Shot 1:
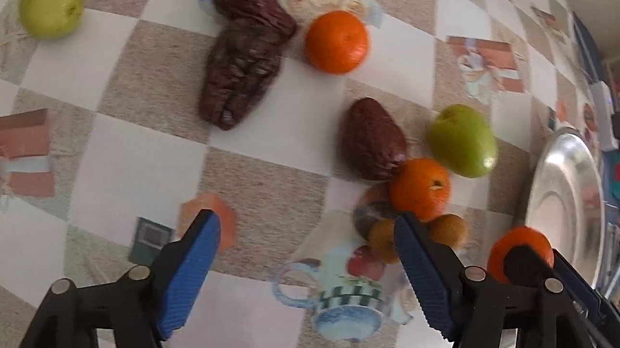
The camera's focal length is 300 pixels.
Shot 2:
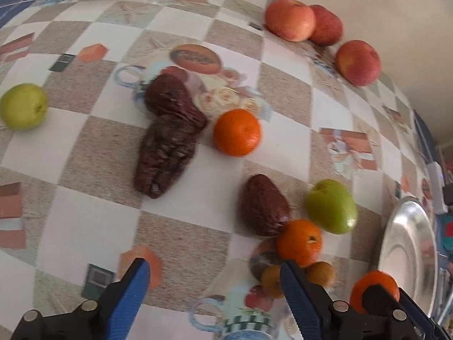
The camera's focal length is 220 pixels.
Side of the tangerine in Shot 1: right.
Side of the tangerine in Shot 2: right.
